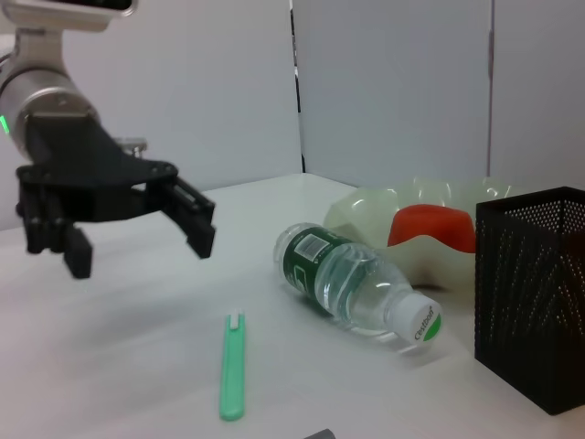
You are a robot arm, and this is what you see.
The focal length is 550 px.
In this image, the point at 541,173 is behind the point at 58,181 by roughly 25.1 centimetres.
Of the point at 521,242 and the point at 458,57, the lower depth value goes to the point at 521,242.
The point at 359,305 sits 40.8 centimetres from the camera.
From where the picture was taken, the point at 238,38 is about 85.6 centimetres away.
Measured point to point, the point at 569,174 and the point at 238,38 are 53.1 centimetres apart.
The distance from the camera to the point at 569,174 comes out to 53.8 centimetres.
